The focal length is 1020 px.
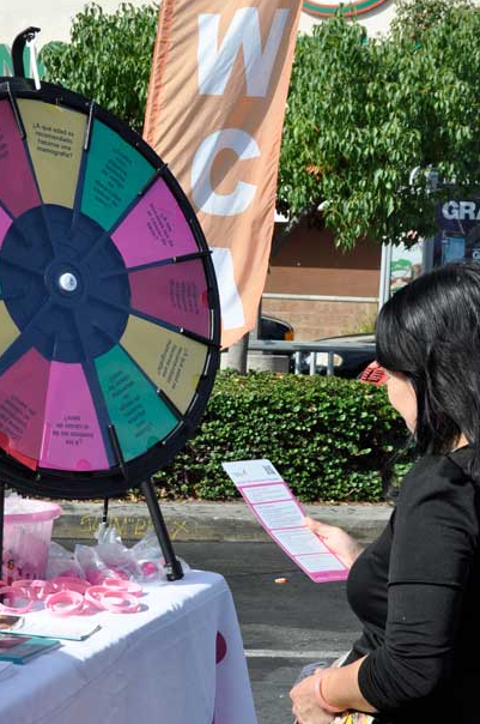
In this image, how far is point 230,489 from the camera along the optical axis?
28.1 ft

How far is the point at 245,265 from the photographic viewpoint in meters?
4.34

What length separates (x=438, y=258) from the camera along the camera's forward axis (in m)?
16.4

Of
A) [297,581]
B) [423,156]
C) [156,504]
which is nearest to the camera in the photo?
[156,504]

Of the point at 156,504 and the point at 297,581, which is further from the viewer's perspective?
the point at 297,581

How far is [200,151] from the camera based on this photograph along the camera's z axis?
4487mm

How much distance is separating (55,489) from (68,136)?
0.79 meters

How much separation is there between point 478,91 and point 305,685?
11949 mm

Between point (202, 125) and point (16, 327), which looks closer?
point (16, 327)

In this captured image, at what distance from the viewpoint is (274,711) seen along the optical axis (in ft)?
13.7

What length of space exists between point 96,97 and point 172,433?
1148 cm

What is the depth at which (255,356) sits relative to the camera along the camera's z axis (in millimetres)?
15888

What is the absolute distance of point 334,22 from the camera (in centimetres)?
1160

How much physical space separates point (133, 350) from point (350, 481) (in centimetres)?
655

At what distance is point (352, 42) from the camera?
451 inches

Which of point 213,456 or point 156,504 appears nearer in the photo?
point 156,504

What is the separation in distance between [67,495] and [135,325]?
471 mm

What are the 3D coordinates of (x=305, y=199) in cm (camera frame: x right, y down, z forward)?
(80, -196, 1239)

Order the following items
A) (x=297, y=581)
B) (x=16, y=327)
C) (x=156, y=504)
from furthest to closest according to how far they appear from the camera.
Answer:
1. (x=297, y=581)
2. (x=156, y=504)
3. (x=16, y=327)

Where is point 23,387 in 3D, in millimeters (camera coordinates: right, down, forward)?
(-446, 53, 2083)

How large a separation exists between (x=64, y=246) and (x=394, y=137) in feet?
31.6

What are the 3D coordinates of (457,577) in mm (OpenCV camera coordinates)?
(319, 314, 1481)

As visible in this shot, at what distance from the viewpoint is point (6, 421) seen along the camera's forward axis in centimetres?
204
